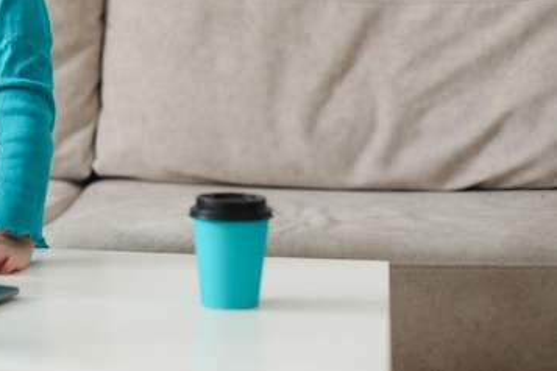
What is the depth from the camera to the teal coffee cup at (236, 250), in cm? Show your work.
Edge pixels: (229, 191), (229, 309)
Real size across the view ~ 11.3 cm
Size in pixels = 309 - 191 = 118 px
Focal length ~ 2140 px
Depth = focal length * real size / size in pixels = 2140 * 11.3 / 118 = 204.9 cm
